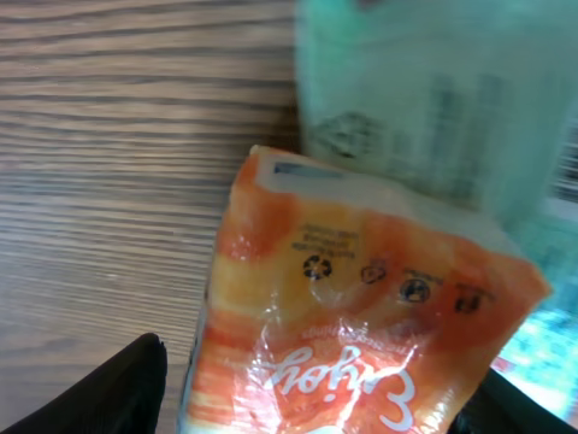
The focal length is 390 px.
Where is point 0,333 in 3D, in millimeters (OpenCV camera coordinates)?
(-153, 62, 206)

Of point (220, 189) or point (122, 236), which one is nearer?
point (220, 189)

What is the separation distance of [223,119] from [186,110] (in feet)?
0.036

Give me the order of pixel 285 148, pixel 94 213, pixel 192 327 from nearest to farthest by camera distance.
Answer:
pixel 285 148 < pixel 94 213 < pixel 192 327

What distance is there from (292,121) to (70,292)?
13.1cm

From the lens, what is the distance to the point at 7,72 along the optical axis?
11.4 centimetres

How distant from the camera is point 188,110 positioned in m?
0.106

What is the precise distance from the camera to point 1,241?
0.160 meters

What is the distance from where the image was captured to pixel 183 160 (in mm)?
116

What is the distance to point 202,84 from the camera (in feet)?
0.333

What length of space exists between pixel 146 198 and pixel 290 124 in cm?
5.7

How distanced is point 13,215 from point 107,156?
0.059m

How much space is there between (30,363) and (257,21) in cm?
22.7

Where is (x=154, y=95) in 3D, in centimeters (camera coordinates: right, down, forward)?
(-3.7, -3.3, 10.7)

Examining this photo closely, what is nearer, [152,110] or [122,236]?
[152,110]

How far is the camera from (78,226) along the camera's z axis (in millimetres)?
143

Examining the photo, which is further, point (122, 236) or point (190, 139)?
point (122, 236)

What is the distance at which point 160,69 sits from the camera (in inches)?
4.00

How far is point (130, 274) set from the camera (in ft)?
0.498

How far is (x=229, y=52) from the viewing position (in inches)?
3.74

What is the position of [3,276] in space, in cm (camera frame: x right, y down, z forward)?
(-12.9, 2.7, 17.5)

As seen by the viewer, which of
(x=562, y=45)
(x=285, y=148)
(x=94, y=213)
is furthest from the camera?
(x=94, y=213)

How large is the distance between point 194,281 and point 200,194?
3.9 cm
